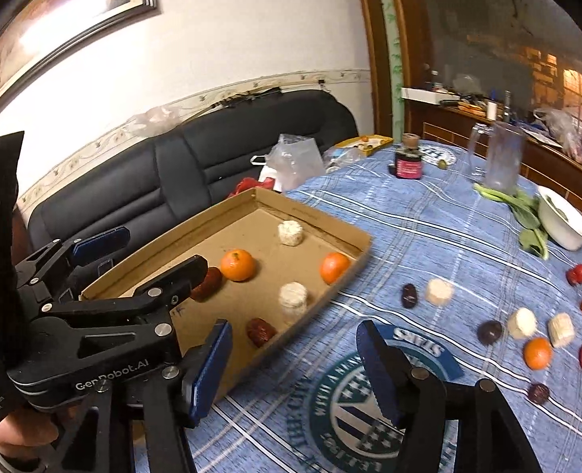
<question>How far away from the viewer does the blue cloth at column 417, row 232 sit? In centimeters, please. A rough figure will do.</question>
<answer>30 cm</answer>
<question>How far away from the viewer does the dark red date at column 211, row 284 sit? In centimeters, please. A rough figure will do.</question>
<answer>24 cm</answer>
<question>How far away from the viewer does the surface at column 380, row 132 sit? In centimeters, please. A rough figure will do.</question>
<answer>140 cm</answer>
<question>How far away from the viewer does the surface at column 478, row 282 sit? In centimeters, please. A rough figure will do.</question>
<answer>22 cm</answer>
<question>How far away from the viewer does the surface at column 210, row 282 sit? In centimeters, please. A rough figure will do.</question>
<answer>24 cm</answer>
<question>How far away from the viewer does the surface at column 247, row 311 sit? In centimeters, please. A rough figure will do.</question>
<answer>23 cm</answer>
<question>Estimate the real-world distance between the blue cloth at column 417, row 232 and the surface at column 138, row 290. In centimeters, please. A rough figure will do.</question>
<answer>32 cm</answer>
